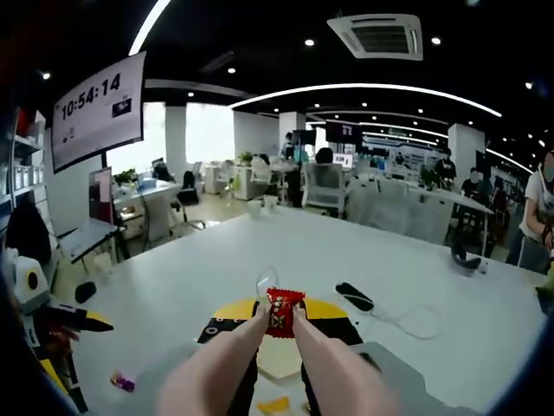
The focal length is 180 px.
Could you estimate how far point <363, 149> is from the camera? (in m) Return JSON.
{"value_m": 5.101}

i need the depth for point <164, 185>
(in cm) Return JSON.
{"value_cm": 204.4}

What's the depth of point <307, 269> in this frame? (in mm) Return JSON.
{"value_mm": 536}

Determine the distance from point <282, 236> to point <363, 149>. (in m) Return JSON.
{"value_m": 5.514}

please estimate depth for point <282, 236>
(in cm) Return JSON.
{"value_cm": 75.6}

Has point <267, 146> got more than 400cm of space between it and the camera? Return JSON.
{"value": true}

